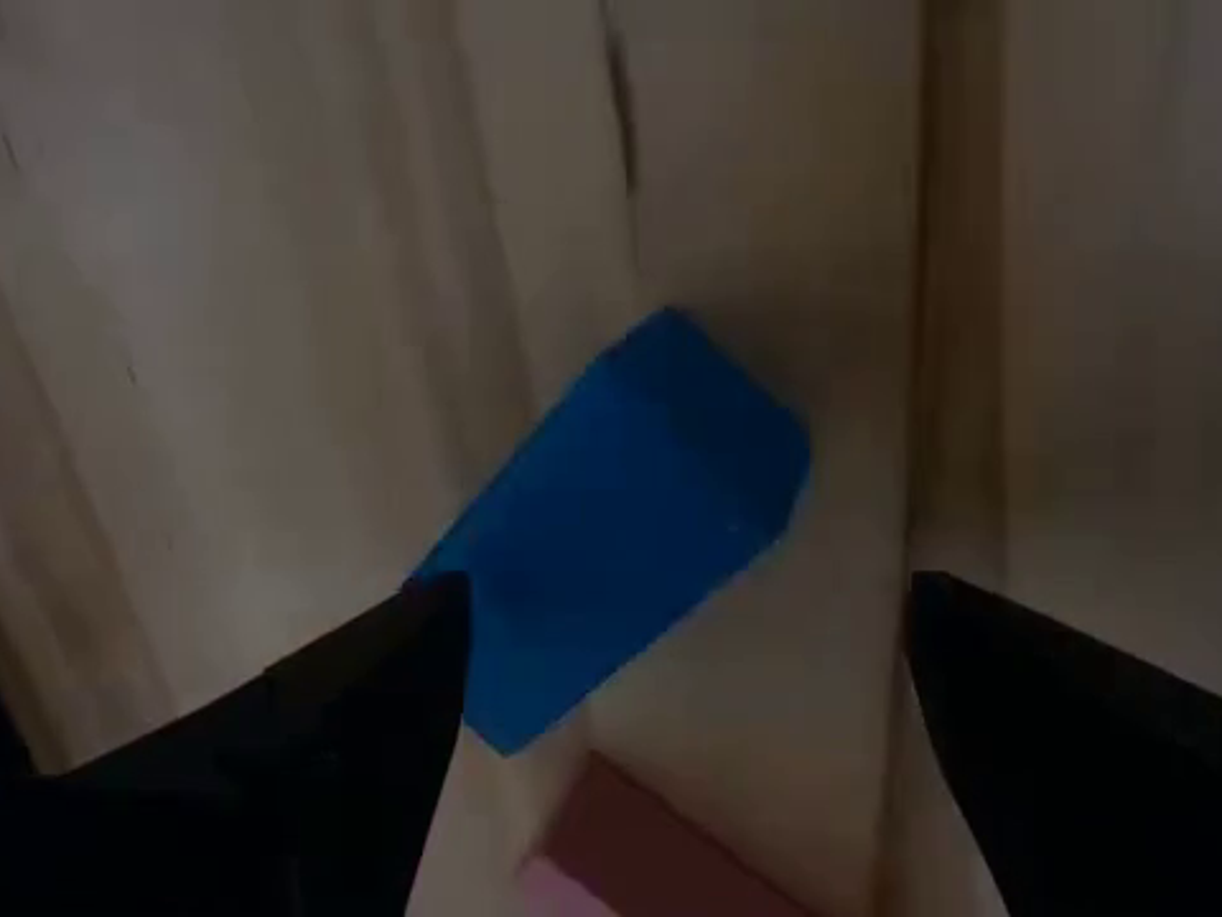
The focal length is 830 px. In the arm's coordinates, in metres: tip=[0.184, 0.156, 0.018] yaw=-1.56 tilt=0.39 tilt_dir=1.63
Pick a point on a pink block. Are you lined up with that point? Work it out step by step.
Pink block: at (627, 854)
Spot straight below the gripper: (708, 609)
Gap right in the image ≈ -0.016 m
Gap up in the image ≈ -0.058 m
Image right, in the arm's axes = (cos(yaw), sin(yaw)) = (cos(-1.56), sin(-1.56)) = (0.011, -1.000)
Image up, in the arm's axes = (-sin(yaw), cos(yaw)) = (1.000, 0.011)
Move = gap right * image right + gap up * image up = -0.016 * (0.011, -1.000) + (-0.058) * (1.000, 0.011) = (-0.058, 0.015) m
Target = tip + move = (0.184, 0.156) + (-0.058, 0.015) = (0.126, 0.171) m
Length of the move = sqrt((-0.058)^2 + 0.015^2) = 0.060 m
Lined up (within 0.02 m)? 0.060 >= 0.02, so no
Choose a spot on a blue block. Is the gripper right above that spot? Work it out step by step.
Blue block: at (614, 520)
Spot straight below the gripper: (708, 609)
Gap right in the image ≈ -0.008 m
Gap up in the image ≈ 0.017 m
Image right, in the arm's axes = (cos(yaw), sin(yaw)) = (cos(-1.56), sin(-1.56)) = (0.011, -1.000)
Image up, in the arm's axes = (-sin(yaw), cos(yaw)) = (1.000, 0.011)
Move = gap right * image right + gap up * image up = -0.008 * (0.011, -1.000) + 0.017 * (1.000, 0.011) = (0.017, 0.008) m
Target = tip + move = (0.184, 0.156) + (0.017, 0.008) = (0.201, 0.164) m
Length of the move = sqrt(0.017^2 + 0.008^2) = 0.019 m
Lined up (within 0.02 m)? 0.019 < 0.02, so yes
